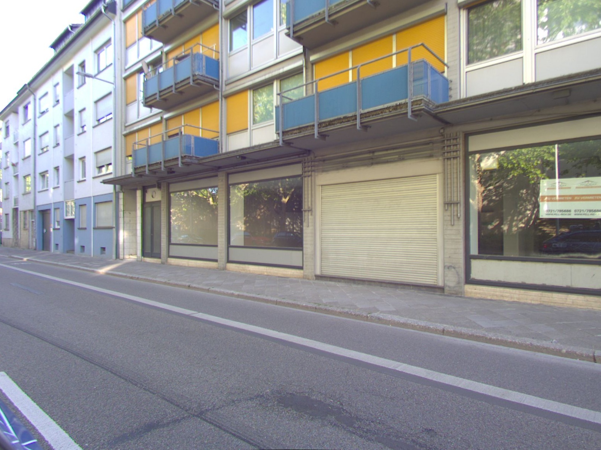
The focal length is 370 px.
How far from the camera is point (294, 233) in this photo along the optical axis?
2179cm

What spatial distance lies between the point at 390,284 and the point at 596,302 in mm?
3833

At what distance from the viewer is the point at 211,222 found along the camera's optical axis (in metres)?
17.4

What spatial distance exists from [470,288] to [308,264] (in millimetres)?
4279

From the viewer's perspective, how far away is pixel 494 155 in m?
7.81

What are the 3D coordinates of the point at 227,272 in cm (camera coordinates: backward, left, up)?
(-1280, 251, -159)

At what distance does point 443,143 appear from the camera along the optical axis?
819 cm

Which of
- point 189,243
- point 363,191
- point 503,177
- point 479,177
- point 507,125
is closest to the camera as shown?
point 507,125

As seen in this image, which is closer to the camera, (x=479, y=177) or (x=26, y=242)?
(x=479, y=177)

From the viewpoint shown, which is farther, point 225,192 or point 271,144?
point 225,192

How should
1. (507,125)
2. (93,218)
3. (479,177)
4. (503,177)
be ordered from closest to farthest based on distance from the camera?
(507,125)
(479,177)
(503,177)
(93,218)

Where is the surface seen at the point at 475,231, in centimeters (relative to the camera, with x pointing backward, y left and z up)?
(-807, -374, -14)

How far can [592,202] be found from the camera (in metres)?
6.55

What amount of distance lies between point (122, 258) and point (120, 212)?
2184mm

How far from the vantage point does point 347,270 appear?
32.1 feet

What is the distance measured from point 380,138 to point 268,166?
13.0ft

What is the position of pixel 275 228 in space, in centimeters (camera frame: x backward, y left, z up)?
(-2059, 137, -19)

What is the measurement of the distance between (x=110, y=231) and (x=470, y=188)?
17687mm

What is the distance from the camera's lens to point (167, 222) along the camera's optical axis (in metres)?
15.8

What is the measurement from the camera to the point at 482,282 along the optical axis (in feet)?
25.2

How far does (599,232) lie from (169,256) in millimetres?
19323

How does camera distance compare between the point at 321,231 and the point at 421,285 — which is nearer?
the point at 421,285

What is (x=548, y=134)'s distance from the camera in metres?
6.94
